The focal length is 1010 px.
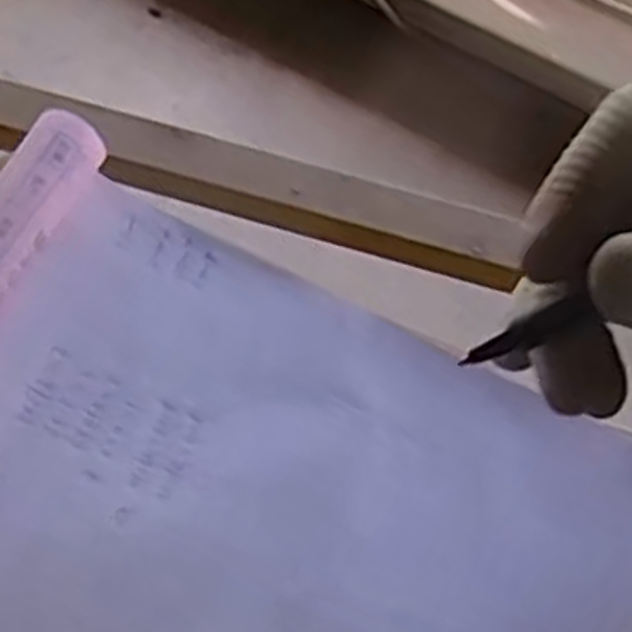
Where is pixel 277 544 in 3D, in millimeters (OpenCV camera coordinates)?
(-14, 86, 374)

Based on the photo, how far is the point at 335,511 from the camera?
0.388m

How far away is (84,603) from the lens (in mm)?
343

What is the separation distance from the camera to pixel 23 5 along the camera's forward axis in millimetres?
1964

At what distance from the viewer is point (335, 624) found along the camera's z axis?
36.5cm

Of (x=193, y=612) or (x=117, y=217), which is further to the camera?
(x=117, y=217)

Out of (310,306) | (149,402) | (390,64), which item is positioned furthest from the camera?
(390,64)

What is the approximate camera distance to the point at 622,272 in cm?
23.8

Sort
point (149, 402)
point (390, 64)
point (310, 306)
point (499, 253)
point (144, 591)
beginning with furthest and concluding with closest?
1. point (390, 64)
2. point (499, 253)
3. point (310, 306)
4. point (149, 402)
5. point (144, 591)

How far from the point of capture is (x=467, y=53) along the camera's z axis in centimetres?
162.1

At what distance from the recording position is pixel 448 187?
1.786m

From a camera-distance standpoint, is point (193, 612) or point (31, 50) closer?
point (193, 612)

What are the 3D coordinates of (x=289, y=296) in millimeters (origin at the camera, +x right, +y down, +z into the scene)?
(-11, -7, 431)

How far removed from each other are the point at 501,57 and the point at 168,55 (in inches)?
23.34

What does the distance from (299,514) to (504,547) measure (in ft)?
0.284

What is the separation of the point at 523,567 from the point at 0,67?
5.970 feet

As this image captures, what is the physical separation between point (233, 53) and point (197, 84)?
0.155 m

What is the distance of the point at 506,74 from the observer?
1630 millimetres

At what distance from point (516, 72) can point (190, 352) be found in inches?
50.53

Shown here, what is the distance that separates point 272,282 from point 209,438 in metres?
0.077

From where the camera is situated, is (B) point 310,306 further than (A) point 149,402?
Yes

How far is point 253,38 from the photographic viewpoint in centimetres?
188.9

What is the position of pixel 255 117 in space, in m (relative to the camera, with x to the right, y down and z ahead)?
(-0.102, -0.334, 1.786)
